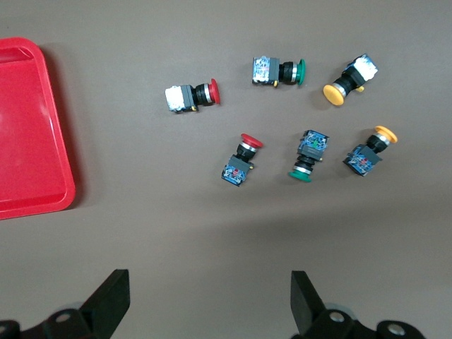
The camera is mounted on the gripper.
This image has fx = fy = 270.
Where does the red tray at (37, 181) sit, left or right, with respect to the gripper? Tell me briefly.

Left, I think.

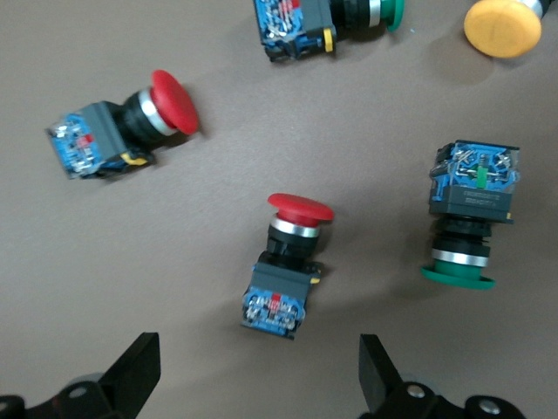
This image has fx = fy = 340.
Where does the orange-yellow button at (502, 28) sit, left or right, with respect to the gripper? Tell me briefly.

Right, I think.

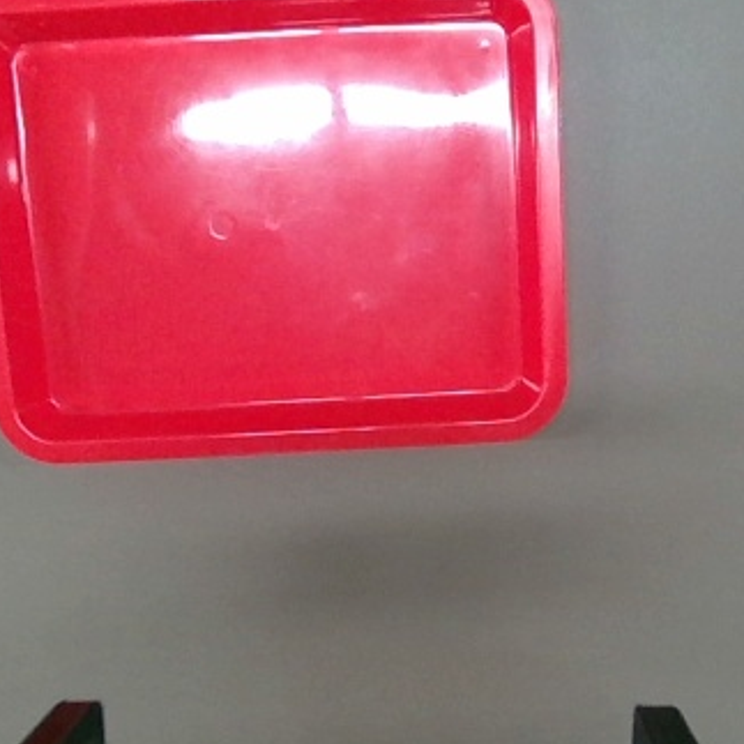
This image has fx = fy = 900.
Where does the red tray at (266, 224) sit, left or right, with respect to the gripper? Tell me briefly.

Left, I think.

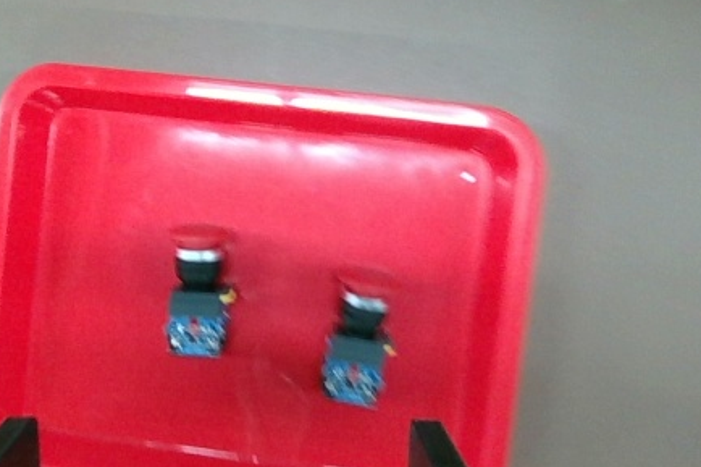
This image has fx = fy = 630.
Where does the red tray at (415, 189) sit, left or right, with respect to the gripper? Tell me briefly.

Right, I think.

